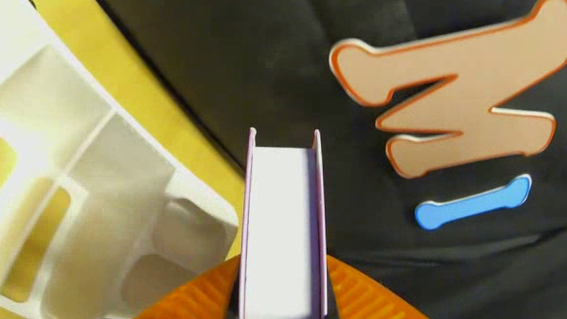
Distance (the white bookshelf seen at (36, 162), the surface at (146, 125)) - 22 centimeters
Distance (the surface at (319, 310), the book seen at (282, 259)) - 3 centimeters
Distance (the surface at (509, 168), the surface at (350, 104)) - 36 centimeters
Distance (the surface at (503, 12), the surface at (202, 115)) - 49 centimeters
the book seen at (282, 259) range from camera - 12 centimeters
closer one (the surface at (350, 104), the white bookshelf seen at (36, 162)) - the white bookshelf seen at (36, 162)
